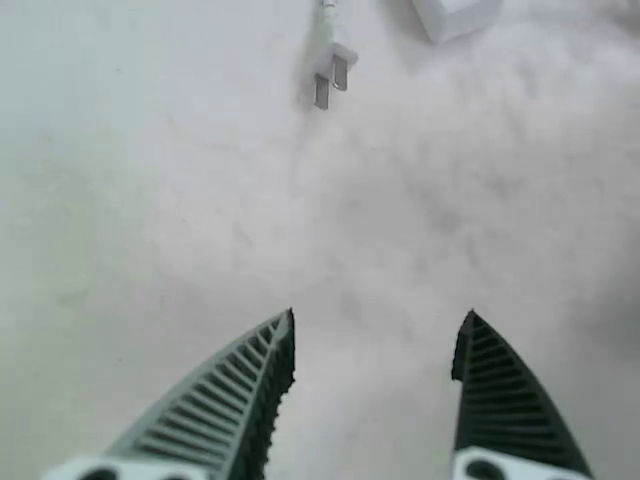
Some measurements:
Input: i need the depth for the loose plug at (331, 70)
Tell me briefly.
Output: The depth at the loose plug at (331, 70) is 7.0 inches.
Input: how far away is the point at (358, 329) from the camera in this shot
Answer in a sentence.
Output: Looking through the camera, the point at (358, 329) is about 6.9 inches away.
Input: Could you estimate how far the point at (527, 270) is from the camera? Answer in a sentence.
Output: Along the camera's viewing axis, the point at (527, 270) is 6.7 inches out.
Input: How far from the camera would you say the point at (132, 282) is? Answer in a sentence.
Output: The image puts the point at (132, 282) at a depth of 7.4 inches.
